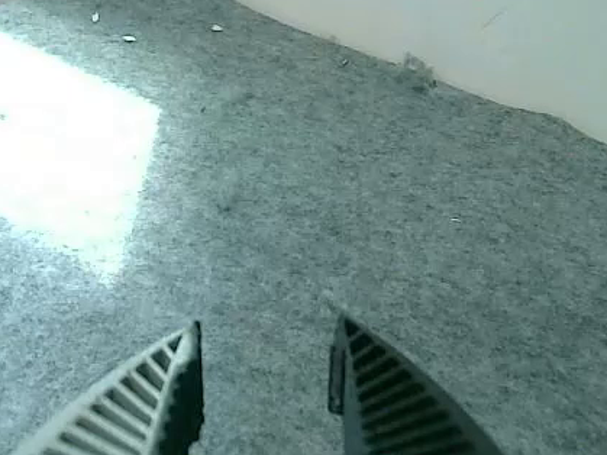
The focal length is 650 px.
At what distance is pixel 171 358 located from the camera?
0.12m

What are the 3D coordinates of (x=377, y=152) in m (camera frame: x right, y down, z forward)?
(0.048, -0.049, 0.429)

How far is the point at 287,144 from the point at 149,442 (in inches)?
13.40

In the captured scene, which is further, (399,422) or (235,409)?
(235,409)

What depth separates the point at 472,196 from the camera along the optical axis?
1.321 ft

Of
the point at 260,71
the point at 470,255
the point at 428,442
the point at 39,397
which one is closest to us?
the point at 428,442

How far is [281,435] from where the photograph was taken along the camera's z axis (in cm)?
25.5

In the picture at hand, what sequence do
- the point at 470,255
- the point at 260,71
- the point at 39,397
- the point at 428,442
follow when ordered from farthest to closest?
1. the point at 260,71
2. the point at 470,255
3. the point at 39,397
4. the point at 428,442

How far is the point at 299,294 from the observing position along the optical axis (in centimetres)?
31.7

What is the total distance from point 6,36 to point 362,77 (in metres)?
0.27

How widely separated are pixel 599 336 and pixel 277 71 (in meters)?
0.30

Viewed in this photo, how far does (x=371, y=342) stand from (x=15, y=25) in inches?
19.06

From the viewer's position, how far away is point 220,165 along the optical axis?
39.5 centimetres

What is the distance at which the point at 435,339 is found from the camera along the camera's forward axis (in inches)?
12.07

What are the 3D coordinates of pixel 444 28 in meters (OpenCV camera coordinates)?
(0.107, -0.152, 0.506)

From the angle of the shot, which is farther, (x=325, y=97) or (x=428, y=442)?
(x=325, y=97)

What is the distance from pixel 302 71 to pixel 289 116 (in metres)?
0.07

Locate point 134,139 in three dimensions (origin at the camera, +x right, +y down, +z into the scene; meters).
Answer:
(-0.106, -0.055, 0.404)

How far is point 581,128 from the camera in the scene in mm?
487

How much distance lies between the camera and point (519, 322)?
324 mm

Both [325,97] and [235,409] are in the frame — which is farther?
[325,97]

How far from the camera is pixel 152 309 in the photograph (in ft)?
0.97

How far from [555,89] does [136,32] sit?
32.3 centimetres
